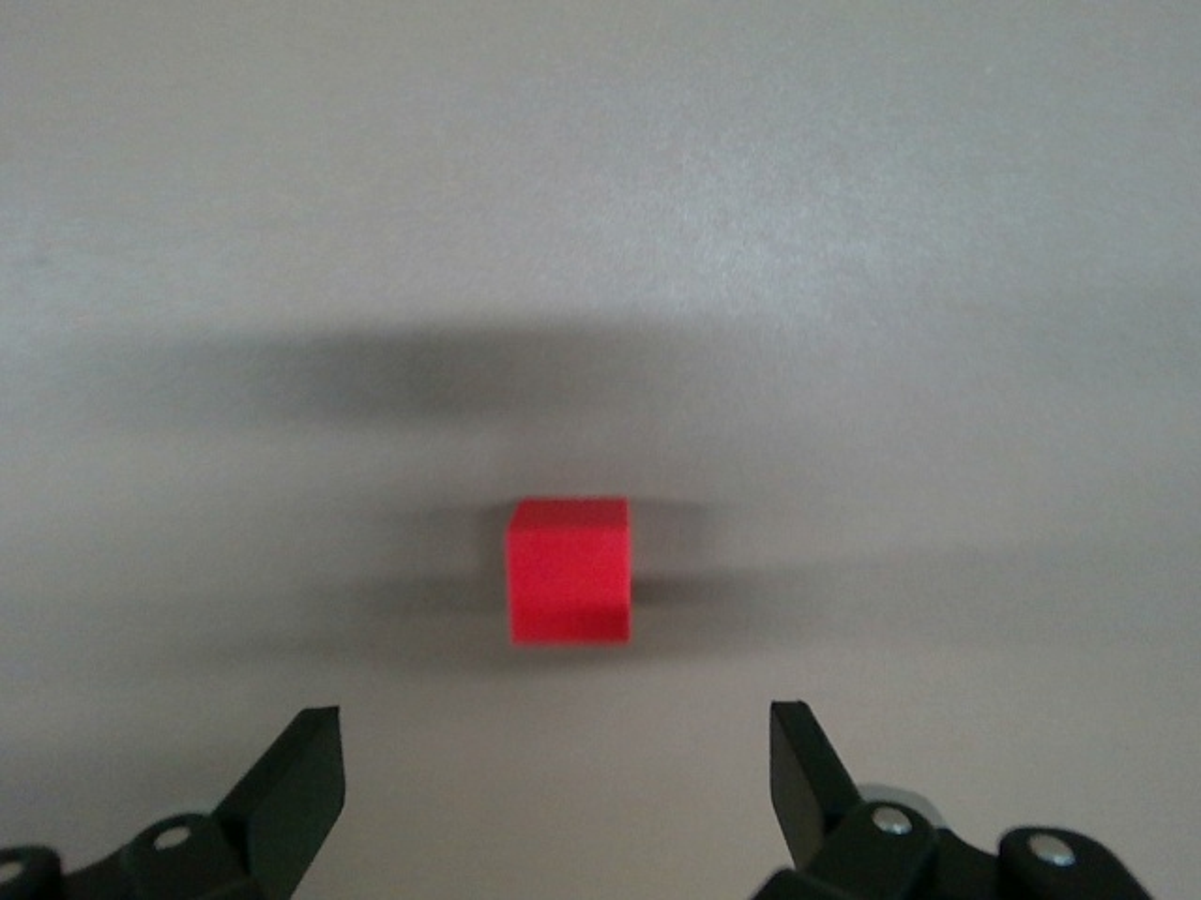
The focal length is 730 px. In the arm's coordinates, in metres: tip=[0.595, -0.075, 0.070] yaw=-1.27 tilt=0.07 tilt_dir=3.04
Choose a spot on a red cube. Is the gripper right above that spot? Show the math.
Red cube: at (569, 544)
Going straight down, the gripper lands at: (568, 644)
Gap right in the image ≈ 0.001 m
Gap up in the image ≈ 0.028 m
Image right, in the arm's axes = (cos(yaw), sin(yaw)) = (cos(-1.27), sin(-1.27)) = (0.296, -0.955)
Image up, in the arm's axes = (-sin(yaw), cos(yaw)) = (0.955, 0.296)
Move = gap right * image right + gap up * image up = 0.001 * (0.296, -0.955) + 0.028 * (0.955, 0.296) = (0.027, 0.007) m
Goal = tip + move = (0.595, -0.075) + (0.027, 0.007) = (0.622, -0.068) m
Length of the move = sqrt(0.027^2 + 0.007^2) = 0.028 m
Lined up (within 0.02 m)? 0.028 >= 0.02, so no
